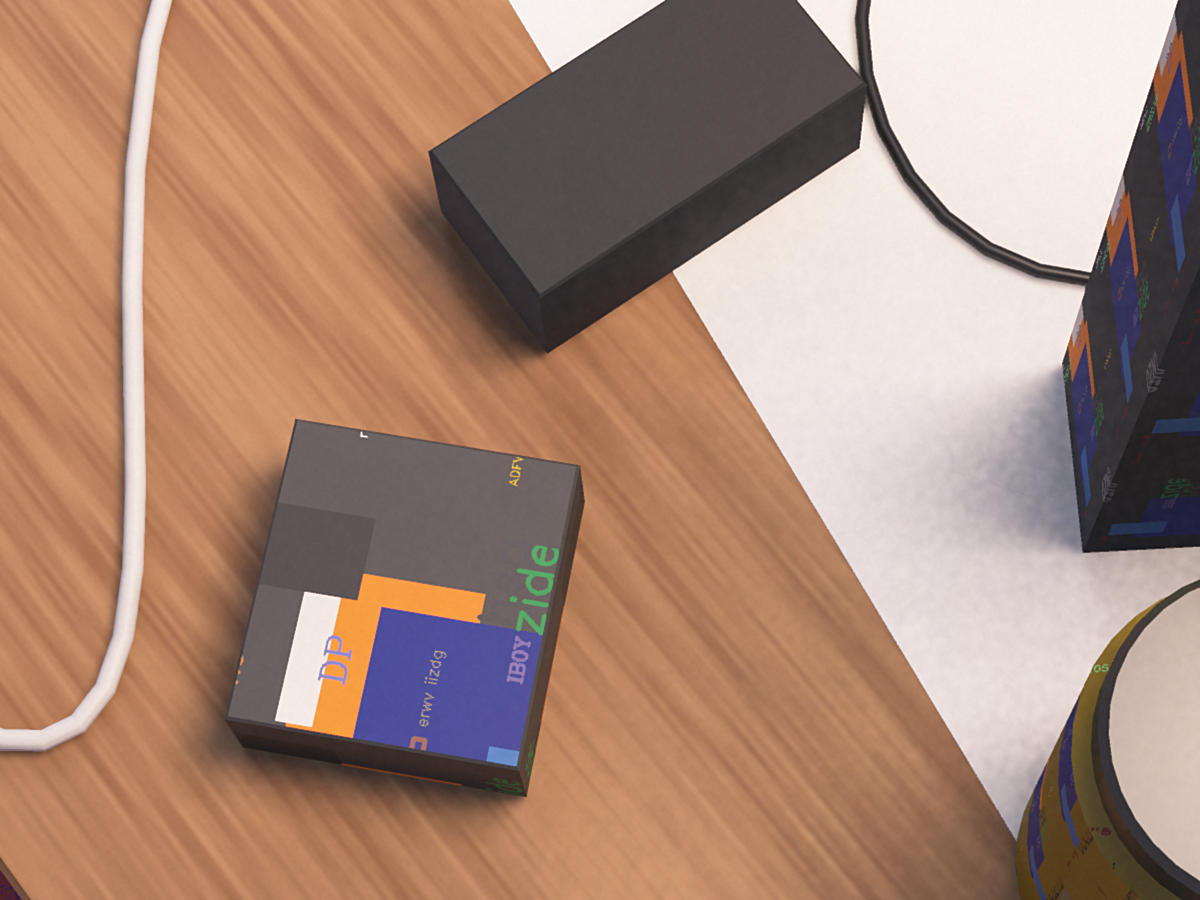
### At what distance from the camera does pixel (x=324, y=662) appear? Round it.
69 cm

### Estimate the distance between the camera and the box at (x=408, y=607). Round it.
70 cm

### depth of pixel (x=827, y=708)
Round it.
72 cm

### What is the direct line distance between pixel (x=827, y=708) and pixel (x=324, y=662)? Round it.
13 cm

### Camera distance of pixel (x=1060, y=714)? Round it.
71 cm

